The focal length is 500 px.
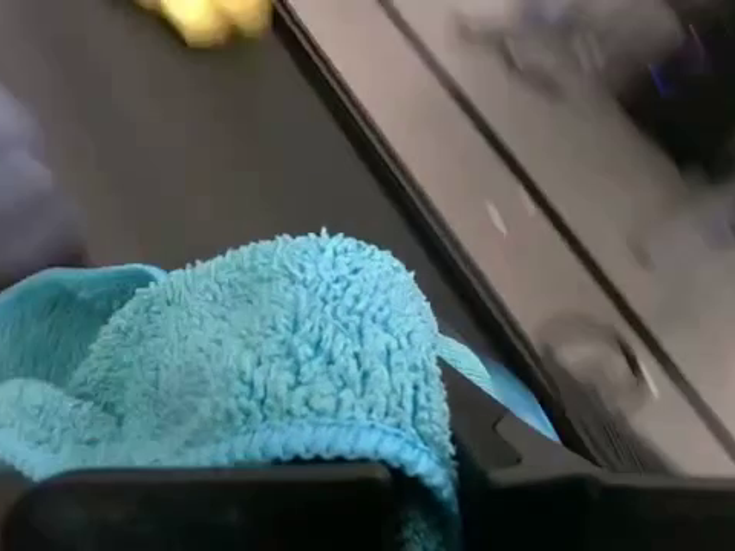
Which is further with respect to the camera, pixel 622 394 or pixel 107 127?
pixel 622 394

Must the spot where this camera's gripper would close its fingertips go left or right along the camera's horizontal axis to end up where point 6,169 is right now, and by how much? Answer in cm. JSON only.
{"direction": "left", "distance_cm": 22.9}

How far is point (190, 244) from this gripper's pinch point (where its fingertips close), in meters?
0.364

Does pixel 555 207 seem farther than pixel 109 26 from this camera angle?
Yes

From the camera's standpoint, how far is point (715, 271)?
2.044 m

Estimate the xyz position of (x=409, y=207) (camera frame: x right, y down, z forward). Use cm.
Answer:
(4.4, -7.2, 52.7)

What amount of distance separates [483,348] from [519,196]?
4.921ft

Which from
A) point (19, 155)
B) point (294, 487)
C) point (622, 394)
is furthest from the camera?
point (622, 394)

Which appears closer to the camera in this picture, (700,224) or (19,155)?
(19,155)

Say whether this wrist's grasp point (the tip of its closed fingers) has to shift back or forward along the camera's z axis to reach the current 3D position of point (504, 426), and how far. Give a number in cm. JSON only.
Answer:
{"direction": "back", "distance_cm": 4.0}

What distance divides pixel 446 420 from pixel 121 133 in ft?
1.571

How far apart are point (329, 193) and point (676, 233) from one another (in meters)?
2.045

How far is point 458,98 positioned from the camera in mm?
2014

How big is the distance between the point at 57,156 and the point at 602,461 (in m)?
0.554

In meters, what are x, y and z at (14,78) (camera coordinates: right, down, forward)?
(-0.324, -0.181, 0.446)

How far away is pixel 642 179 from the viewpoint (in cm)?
214.6

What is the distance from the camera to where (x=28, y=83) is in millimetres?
449

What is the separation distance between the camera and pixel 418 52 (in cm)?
205.0

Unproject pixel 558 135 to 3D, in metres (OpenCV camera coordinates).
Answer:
(0.802, -0.589, 2.096)

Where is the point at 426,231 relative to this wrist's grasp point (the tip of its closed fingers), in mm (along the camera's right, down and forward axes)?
(53, -65, 410)

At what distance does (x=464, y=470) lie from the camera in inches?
2.56

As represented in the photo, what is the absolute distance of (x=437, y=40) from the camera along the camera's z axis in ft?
6.958

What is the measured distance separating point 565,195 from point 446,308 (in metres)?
1.654

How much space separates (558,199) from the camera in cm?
192.7

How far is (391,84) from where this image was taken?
6.271 ft

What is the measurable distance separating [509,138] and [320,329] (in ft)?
6.792

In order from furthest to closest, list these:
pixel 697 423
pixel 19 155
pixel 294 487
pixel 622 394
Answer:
1. pixel 697 423
2. pixel 622 394
3. pixel 19 155
4. pixel 294 487
